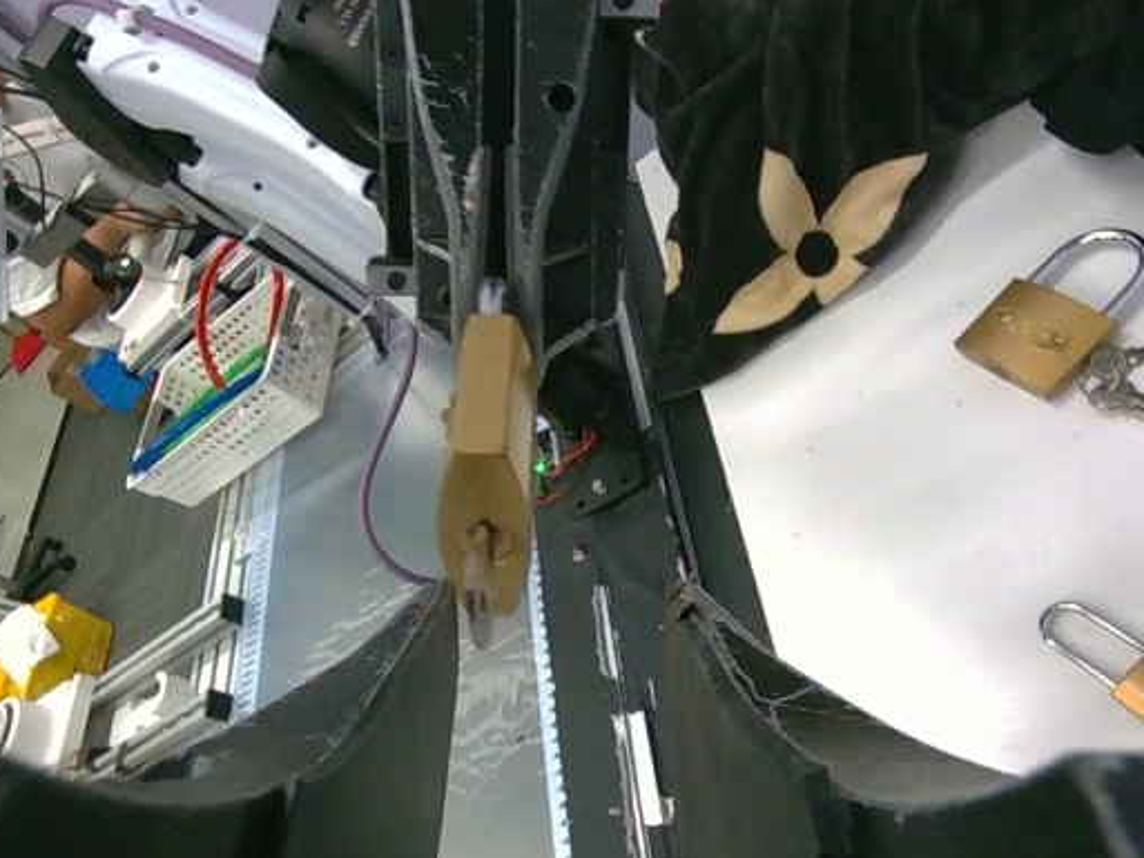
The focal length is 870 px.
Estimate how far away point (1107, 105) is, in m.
0.435
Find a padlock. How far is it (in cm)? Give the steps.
Pixel: (1035, 335)
Opposite edges: (1000, 376), (1133, 232)
Size in the image = √((1133 − 1000)² + (376 − 232)²) = 196 px
Real size ≈ 10.5 cm
Distance from the camera = focal length × real size / size in the image = 870 × 10.5 / 196 = 46.6 cm
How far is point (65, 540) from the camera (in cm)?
389.1
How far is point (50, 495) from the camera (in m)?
4.334
